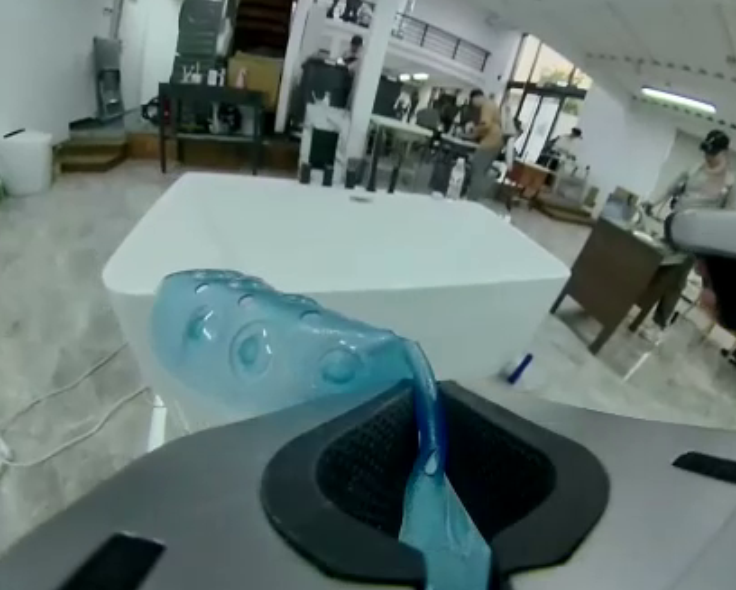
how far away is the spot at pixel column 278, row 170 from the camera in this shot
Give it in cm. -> It's roughly 287.7 centimetres from the lens.
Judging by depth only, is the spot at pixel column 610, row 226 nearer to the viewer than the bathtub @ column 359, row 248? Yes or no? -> no
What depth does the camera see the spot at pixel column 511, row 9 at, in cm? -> It's roughly 201.2 centimetres from the lens.
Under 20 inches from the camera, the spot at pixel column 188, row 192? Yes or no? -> no
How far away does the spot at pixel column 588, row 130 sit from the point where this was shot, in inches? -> It's 155.5 inches away.
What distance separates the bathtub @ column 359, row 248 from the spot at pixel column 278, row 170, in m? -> The distance is about 2.636 metres.
